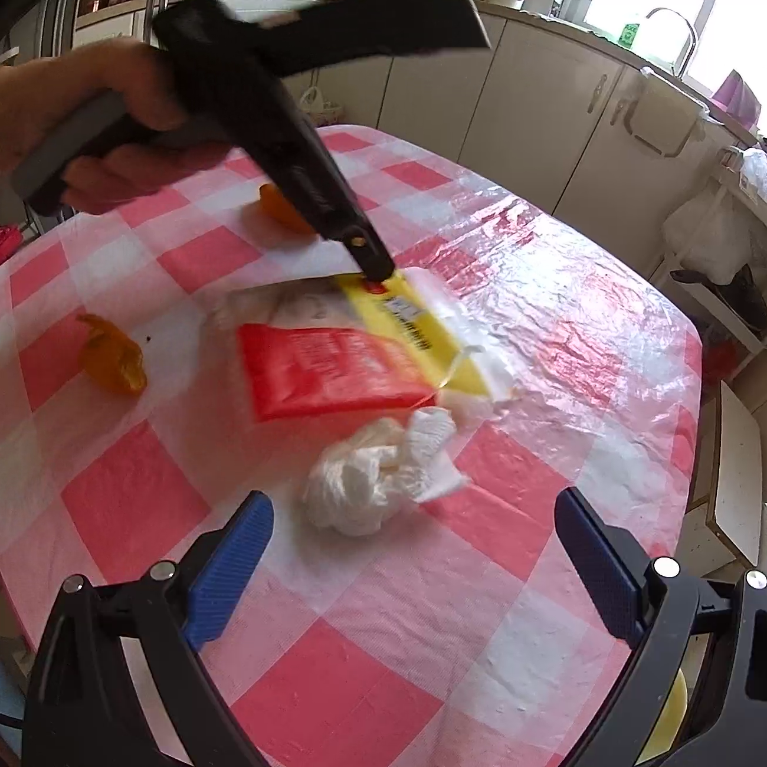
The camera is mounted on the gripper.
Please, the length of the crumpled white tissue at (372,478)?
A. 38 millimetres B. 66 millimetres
B.
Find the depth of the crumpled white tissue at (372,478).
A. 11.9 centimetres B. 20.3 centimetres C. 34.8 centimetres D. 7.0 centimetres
A.
